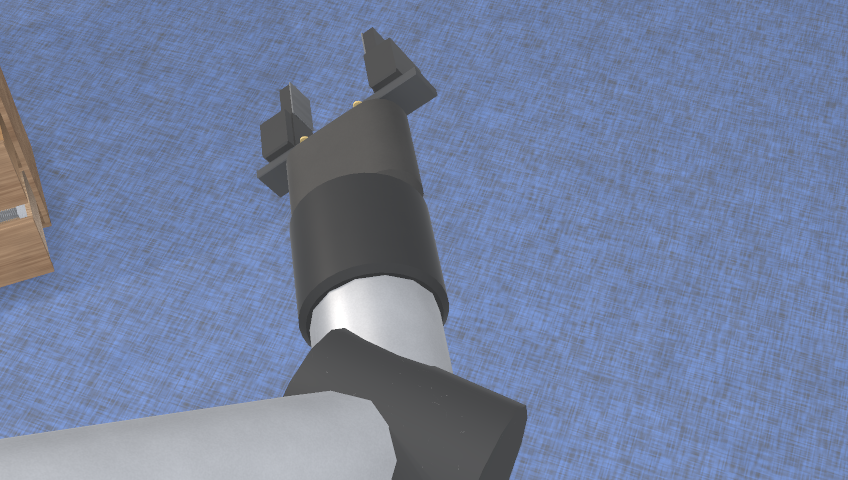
[request] So how far away from us is the surface at (174,425) in this picture?
(A) 0.4 m
(B) 0.2 m
[reply] A
[request] Camera distance of the surface at (472,373)?
(A) 0.7 m
(B) 1.9 m
(C) 1.1 m
[reply] B
[request] Is the surface at (317,383) or is the surface at (19,315) the farther one from the camera?
(A) the surface at (317,383)
(B) the surface at (19,315)
[reply] B
[request] how far apart the surface at (174,425) and the surface at (593,338)
(A) 1.6 m
(B) 0.7 m
(C) 3.3 m
[reply] A
[request] Please give distance of the surface at (799,339) from the surface at (472,373).
(A) 0.3 m
(B) 0.8 m
(C) 0.5 m
[reply] C
[request] I'd like the distance from the camera to the surface at (799,339).
(A) 1.1 m
(B) 6.2 m
(C) 3.5 m
(D) 1.9 m
[reply] D
[request] Judging from the image, how far is the surface at (19,315) from the surface at (345,179)?
(A) 0.8 m
(B) 1.5 m
(C) 2.9 m
[reply] B
